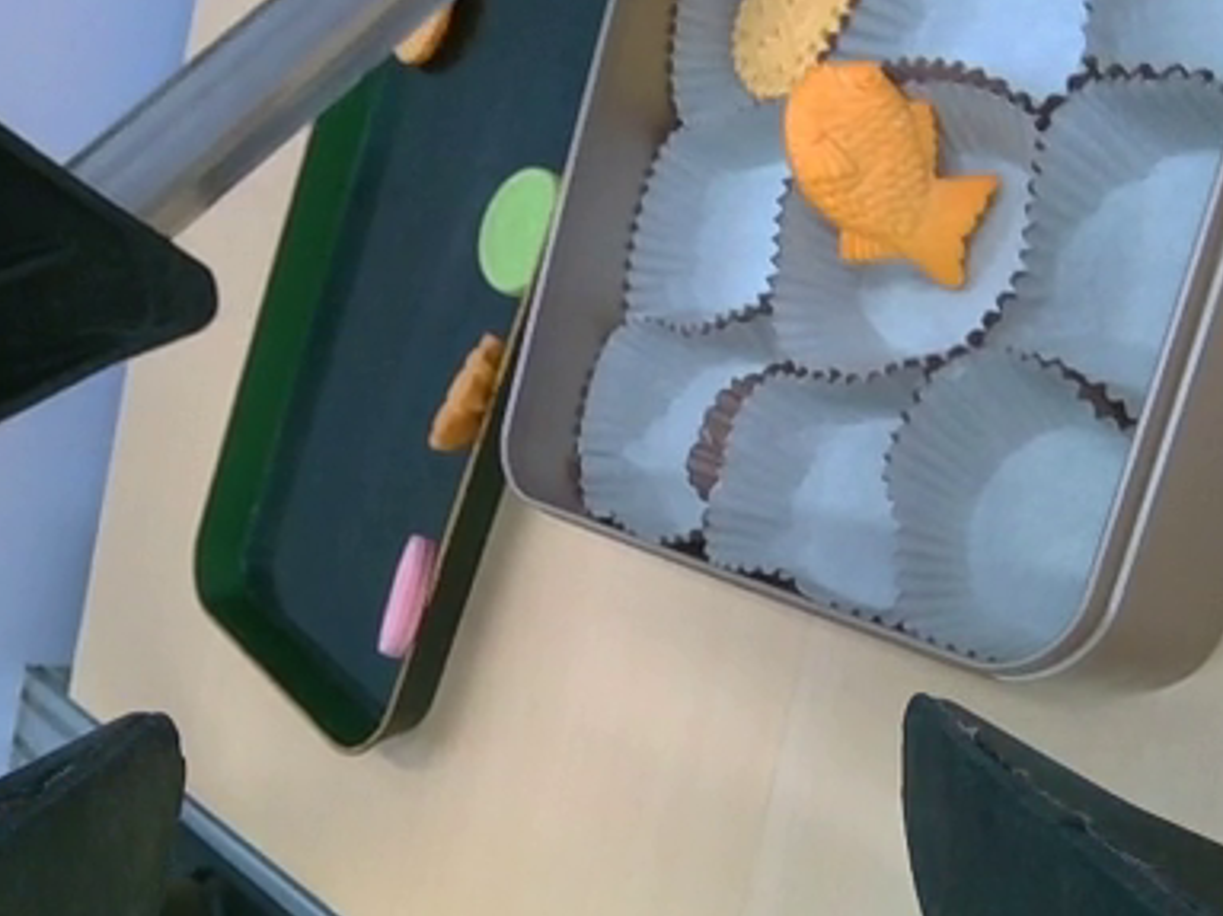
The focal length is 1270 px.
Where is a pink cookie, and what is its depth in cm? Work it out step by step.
Location: (407, 595)
Edge pixels: (391, 654), (425, 538)
Size in pixels = √((425 - 391)² + (654 - 538)²) = 121 px
True size ≈ 4.3 cm
Depth = focal length × true size / size in pixels = 1270 × 4.3 / 121 = 45.1 cm
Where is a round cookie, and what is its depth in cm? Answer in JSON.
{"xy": [793, 7], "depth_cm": 35.1}
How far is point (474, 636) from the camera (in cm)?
45.1
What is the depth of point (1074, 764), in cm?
28.6
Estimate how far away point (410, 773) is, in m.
0.47
